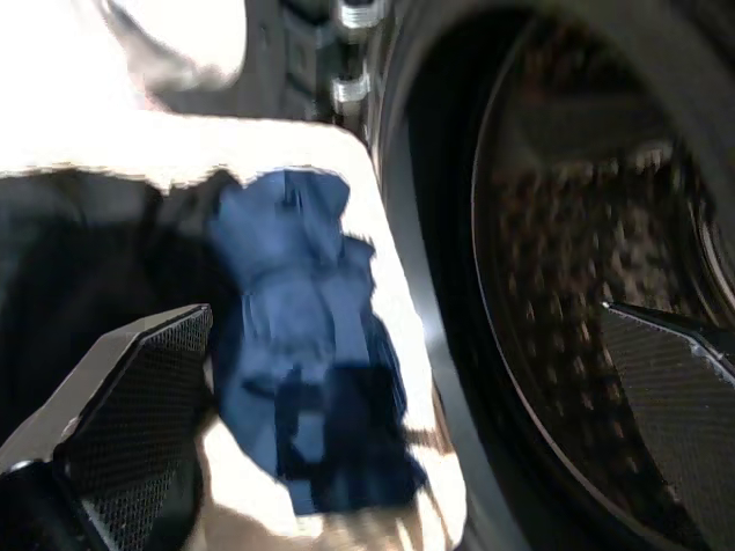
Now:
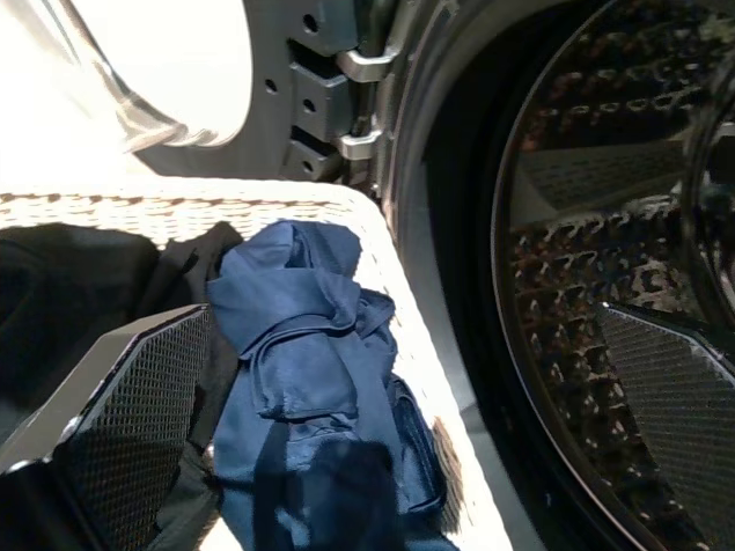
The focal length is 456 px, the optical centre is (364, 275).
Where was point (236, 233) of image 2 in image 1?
[234, 179]
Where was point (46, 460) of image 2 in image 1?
on the gripper
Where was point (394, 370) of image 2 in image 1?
[373, 311]
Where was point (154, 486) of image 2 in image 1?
on the gripper
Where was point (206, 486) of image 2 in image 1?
[207, 399]
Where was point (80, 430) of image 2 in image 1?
on the gripper
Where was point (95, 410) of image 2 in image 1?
on the gripper
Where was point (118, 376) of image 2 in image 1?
on the gripper
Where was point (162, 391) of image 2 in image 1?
on the gripper
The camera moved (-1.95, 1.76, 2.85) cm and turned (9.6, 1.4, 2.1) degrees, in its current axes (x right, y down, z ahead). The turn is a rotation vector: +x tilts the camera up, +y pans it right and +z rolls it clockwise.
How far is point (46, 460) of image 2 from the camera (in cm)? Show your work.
Same point in image 1: it moves with the camera, so can't triangulate
Depth: about 5.4 cm
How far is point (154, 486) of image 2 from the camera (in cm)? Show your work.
Same point in image 1: it moves with the camera, so can't triangulate
Depth: about 8.0 cm
